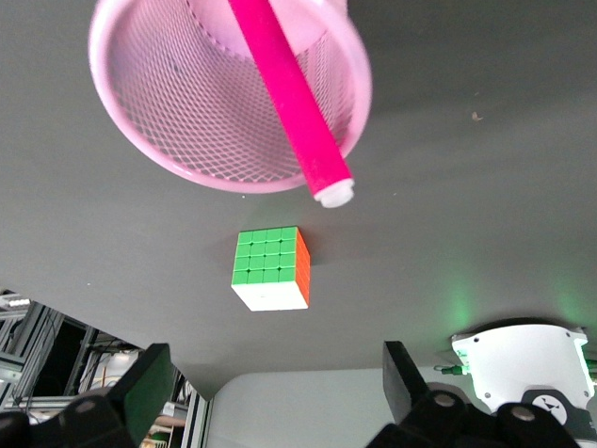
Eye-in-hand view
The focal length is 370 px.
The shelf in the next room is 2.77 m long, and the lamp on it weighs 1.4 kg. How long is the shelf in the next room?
The shelf in the next room is 2.77 m long.
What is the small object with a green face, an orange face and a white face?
It is a puzzle cube, like a Rubik's cube.
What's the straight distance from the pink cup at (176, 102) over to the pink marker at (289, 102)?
About 6.2 cm.
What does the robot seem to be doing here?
Possibly picking up or sorting tabletop objects
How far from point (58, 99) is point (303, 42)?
About 16.8 cm.
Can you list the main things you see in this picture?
Pink mesh cup, pink marker, puzzle cube, grey table, gripper, white robot part
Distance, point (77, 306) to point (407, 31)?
About 57.4 cm.
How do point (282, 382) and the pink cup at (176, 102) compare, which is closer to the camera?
The pink cup at (176, 102).
